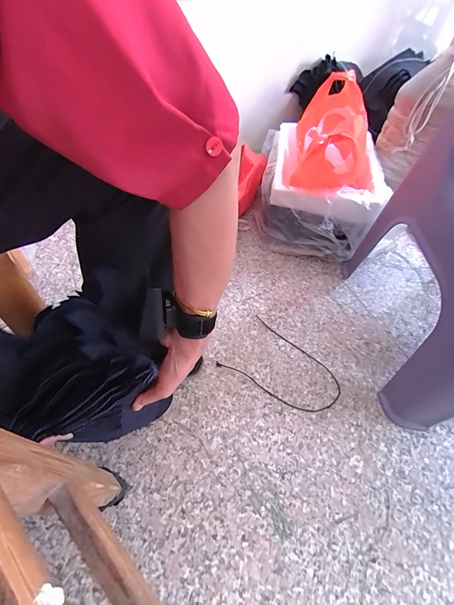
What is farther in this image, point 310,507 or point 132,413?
point 310,507

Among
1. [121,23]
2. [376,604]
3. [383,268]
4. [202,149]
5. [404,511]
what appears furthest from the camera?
[383,268]

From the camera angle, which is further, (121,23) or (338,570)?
(338,570)

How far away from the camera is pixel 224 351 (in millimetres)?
626

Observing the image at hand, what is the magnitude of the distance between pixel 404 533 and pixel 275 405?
0.263 meters

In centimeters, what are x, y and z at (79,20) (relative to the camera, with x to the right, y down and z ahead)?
(-6.6, -12.5, 13.7)

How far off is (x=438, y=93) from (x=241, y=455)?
0.859 meters

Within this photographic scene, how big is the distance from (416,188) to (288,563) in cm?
64.0

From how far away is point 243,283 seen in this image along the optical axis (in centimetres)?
73.6

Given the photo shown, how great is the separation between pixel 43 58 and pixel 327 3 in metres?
0.918

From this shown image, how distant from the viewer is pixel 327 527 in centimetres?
45.2

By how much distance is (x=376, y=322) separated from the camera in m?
0.685

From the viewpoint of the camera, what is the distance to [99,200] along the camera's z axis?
31.0cm

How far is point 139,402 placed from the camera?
410mm

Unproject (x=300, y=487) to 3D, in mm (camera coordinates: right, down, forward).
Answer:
(119, 302, 484)

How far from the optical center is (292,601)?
1.314 ft

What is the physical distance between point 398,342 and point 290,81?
0.820 metres

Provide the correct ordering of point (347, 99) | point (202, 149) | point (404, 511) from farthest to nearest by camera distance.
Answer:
point (347, 99), point (404, 511), point (202, 149)

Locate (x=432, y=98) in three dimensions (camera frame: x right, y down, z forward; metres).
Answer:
(0.453, -0.448, 0.687)

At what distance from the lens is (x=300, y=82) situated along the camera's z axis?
904 millimetres

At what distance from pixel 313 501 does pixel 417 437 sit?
8.88 inches

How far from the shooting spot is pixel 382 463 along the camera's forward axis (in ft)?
1.676

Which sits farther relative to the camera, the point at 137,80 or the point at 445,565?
the point at 445,565
